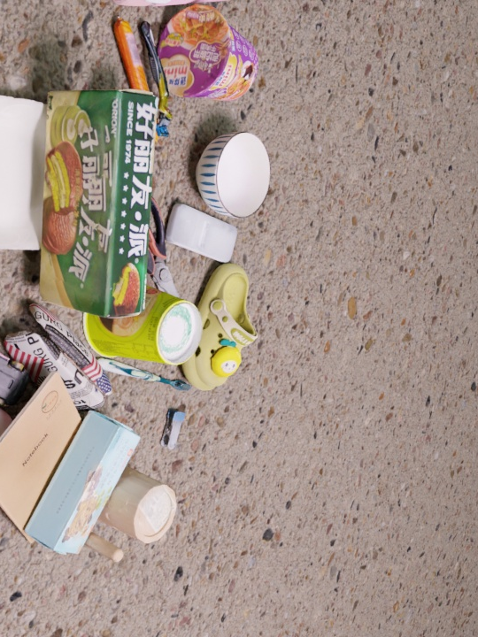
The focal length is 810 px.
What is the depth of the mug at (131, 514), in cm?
106.2
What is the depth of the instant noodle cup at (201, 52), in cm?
103.7
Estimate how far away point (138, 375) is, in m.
1.11
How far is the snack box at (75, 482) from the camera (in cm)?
101.7
